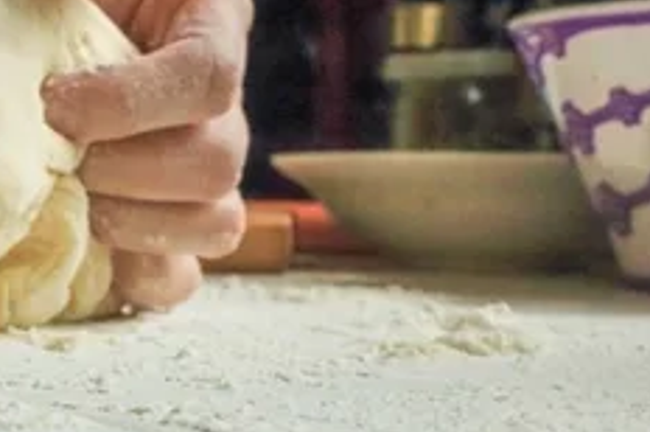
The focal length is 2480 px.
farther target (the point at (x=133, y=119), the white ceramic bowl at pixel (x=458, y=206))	the white ceramic bowl at pixel (x=458, y=206)
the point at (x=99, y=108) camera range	75.3 cm
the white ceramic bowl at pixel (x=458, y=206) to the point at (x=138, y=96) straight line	26.5 cm
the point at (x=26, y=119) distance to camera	74.3 cm
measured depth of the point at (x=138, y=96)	75.8 cm
